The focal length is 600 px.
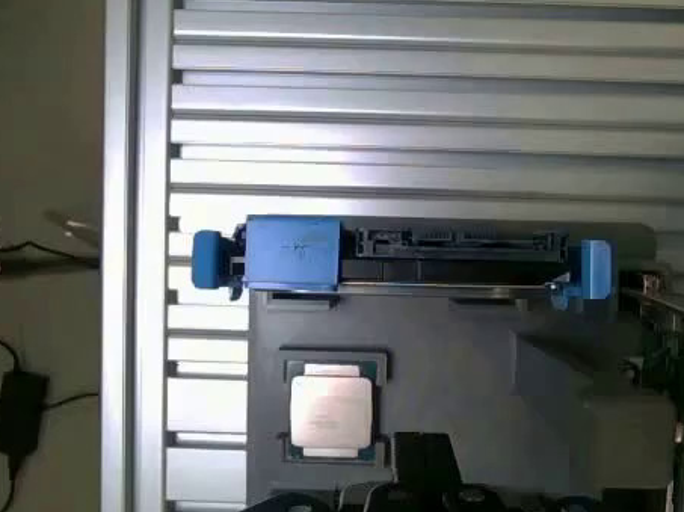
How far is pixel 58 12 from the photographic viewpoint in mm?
1245

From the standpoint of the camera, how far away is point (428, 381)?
313 millimetres

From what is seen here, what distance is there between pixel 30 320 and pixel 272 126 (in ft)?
3.575

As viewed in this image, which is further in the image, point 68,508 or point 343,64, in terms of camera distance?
point 68,508

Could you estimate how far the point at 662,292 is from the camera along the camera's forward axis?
0.246 metres

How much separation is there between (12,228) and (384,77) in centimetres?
114.6

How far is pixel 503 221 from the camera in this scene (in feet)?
1.049

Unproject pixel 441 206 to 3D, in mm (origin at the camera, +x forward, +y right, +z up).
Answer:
(325, 55, 27)

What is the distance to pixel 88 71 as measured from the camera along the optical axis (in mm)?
1234

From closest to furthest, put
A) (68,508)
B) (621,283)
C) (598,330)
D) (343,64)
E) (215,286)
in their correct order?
(215,286) → (621,283) → (598,330) → (343,64) → (68,508)

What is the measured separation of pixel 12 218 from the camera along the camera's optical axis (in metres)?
1.242

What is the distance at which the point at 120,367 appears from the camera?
334 mm

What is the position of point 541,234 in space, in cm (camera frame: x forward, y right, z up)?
(16.7, 5.7, 0.6)

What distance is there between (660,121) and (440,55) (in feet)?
0.411

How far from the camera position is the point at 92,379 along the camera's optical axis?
121.2 cm

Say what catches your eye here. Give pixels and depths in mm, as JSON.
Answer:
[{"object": "processor chip", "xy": [332, 408], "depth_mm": 304}]

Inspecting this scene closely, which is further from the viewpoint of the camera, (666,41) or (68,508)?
(68,508)

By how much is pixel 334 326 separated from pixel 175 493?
132 mm
